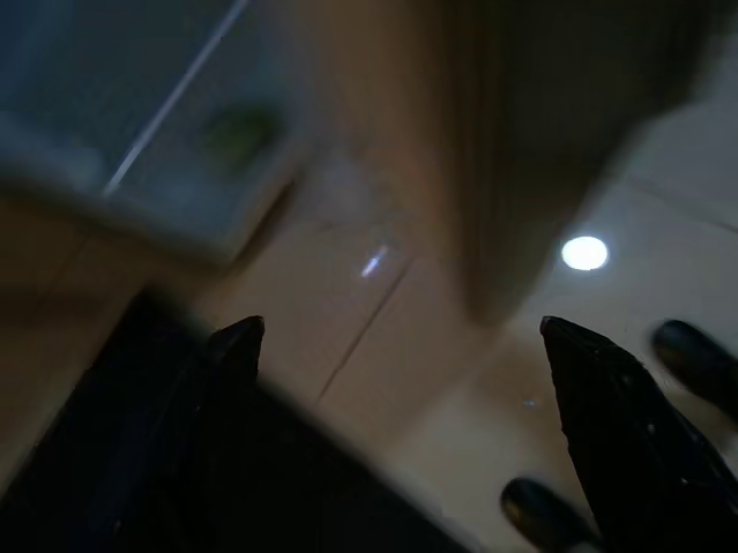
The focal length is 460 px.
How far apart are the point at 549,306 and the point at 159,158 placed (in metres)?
0.559

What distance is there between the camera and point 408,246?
749 millimetres

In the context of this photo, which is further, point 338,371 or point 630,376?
point 338,371

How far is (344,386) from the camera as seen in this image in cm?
72.0

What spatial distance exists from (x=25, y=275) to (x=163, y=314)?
1.105 ft

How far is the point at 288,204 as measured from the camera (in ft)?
2.709

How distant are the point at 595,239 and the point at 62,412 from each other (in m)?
0.958

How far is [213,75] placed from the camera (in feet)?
1.826

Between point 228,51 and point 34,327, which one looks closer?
point 228,51

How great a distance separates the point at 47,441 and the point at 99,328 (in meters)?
0.224

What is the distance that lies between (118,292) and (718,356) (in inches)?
38.05

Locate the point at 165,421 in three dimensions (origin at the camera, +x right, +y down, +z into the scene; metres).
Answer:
(-0.031, 0.022, 0.071)

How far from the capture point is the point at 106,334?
0.853 metres

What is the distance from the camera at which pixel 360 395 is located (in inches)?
27.96

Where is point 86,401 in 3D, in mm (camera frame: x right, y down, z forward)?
(-505, 223, 817)

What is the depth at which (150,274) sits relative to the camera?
2.804 feet

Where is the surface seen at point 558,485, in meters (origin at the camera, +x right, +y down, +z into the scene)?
(0.253, 0.279, 0.612)

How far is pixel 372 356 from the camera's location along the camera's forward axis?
0.720m

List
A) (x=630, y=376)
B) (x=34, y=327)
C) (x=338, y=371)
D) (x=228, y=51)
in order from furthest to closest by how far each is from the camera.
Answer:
(x=34, y=327), (x=338, y=371), (x=228, y=51), (x=630, y=376)

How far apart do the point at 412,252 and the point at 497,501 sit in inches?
14.98

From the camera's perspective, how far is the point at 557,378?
10.3cm

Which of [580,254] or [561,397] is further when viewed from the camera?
[580,254]

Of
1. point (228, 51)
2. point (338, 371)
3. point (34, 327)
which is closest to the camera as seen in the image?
point (228, 51)
